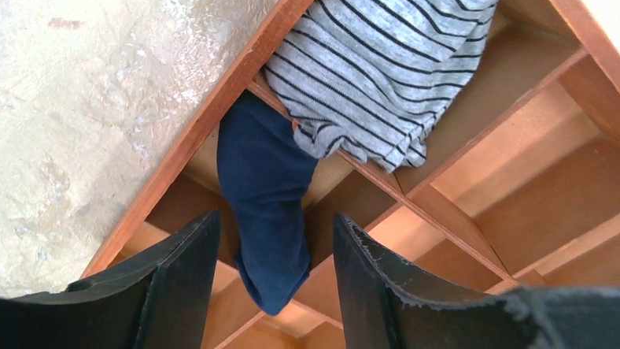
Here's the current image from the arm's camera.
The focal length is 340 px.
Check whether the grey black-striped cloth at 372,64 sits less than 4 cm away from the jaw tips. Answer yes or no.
No.

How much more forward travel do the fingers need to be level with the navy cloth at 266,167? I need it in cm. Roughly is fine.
1 cm.

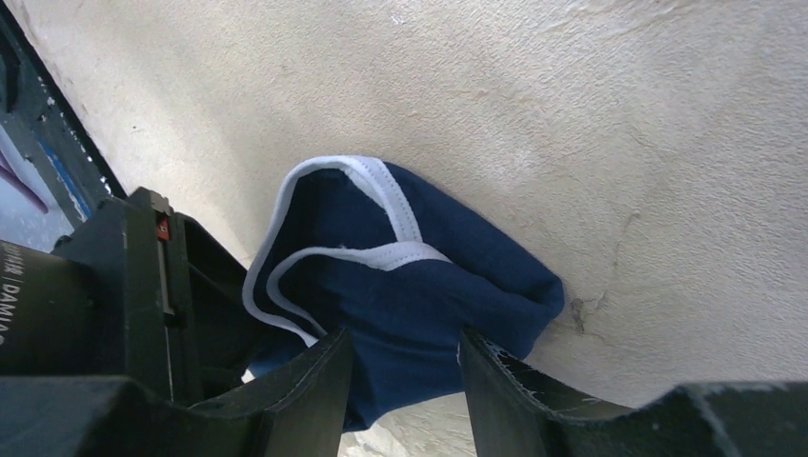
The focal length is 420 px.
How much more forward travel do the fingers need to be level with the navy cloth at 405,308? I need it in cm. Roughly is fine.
1 cm.

